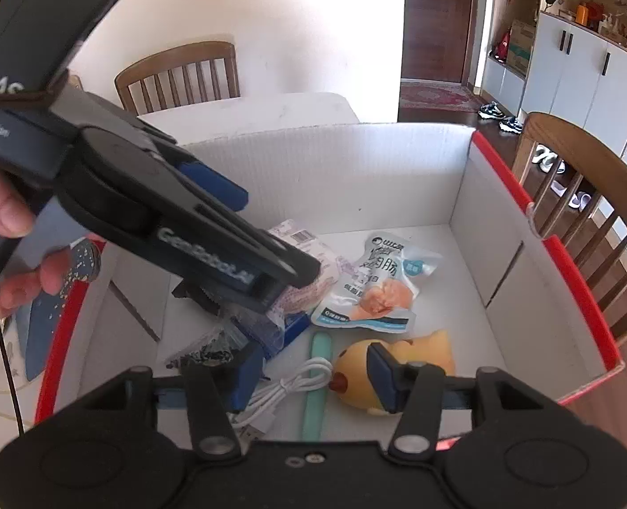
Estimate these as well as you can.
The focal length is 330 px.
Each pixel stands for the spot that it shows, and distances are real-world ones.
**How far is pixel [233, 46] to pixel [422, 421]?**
118.9 centimeters.

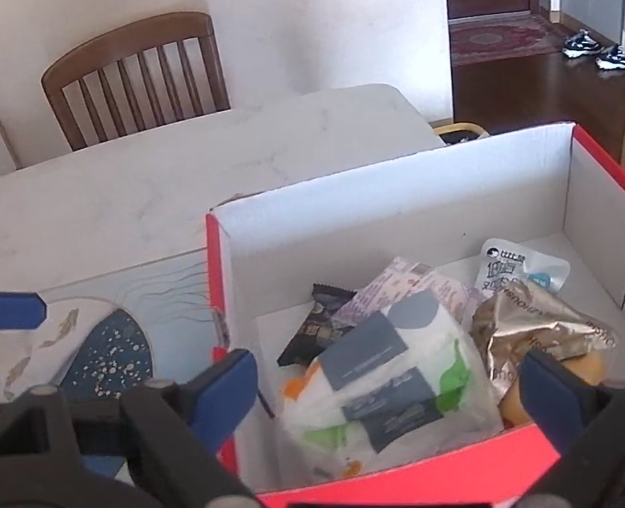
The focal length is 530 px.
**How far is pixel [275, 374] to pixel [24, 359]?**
25.5 centimeters.

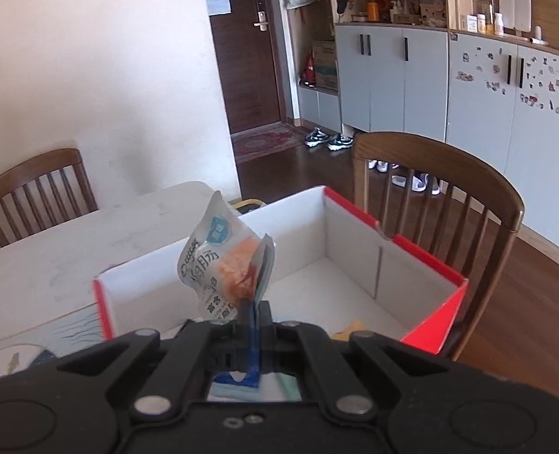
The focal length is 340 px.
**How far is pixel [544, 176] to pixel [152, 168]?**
176.3 centimeters.

